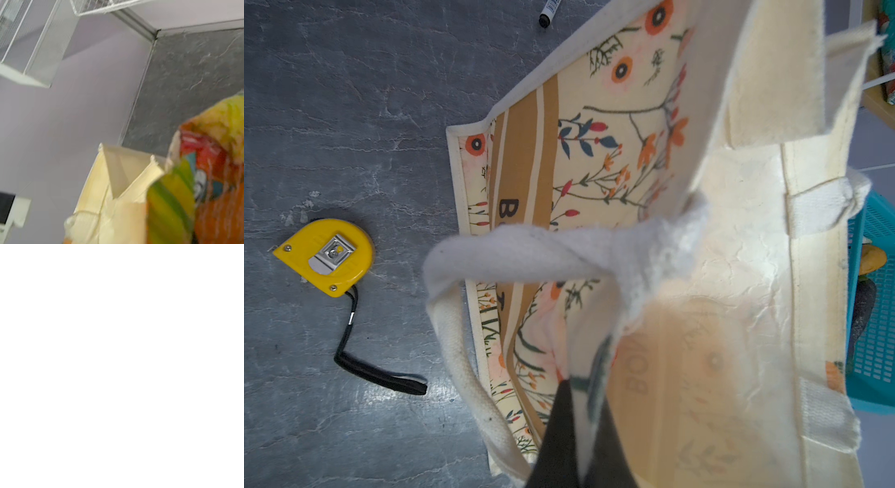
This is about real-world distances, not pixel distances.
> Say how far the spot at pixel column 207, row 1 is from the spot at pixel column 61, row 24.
0.330 m.
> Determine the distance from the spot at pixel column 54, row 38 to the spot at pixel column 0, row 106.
0.222 m.
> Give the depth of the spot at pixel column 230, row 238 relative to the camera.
0.098 m.
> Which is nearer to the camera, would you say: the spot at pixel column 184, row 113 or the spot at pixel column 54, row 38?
The spot at pixel column 54, row 38.
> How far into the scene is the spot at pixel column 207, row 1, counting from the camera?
0.678 m.
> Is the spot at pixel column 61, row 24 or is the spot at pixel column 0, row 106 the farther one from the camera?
The spot at pixel column 0, row 106.
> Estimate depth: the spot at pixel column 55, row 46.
0.625 m.
